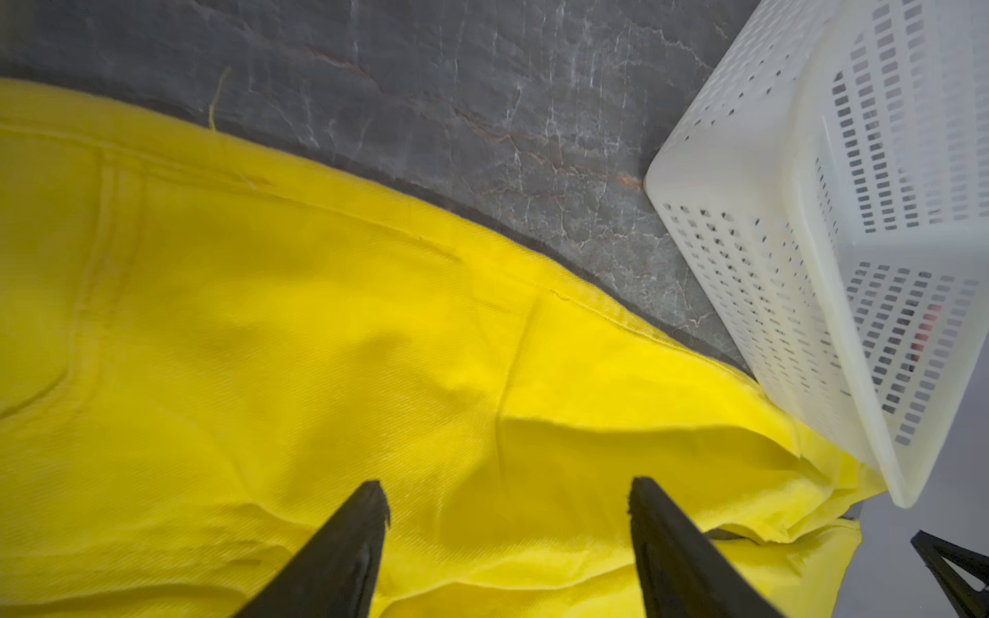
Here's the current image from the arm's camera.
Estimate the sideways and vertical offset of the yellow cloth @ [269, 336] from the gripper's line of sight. 9.3 cm left / 1.4 cm up
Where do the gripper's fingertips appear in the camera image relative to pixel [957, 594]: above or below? above
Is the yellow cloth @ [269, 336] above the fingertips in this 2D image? yes
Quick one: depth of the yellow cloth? 14.1 cm
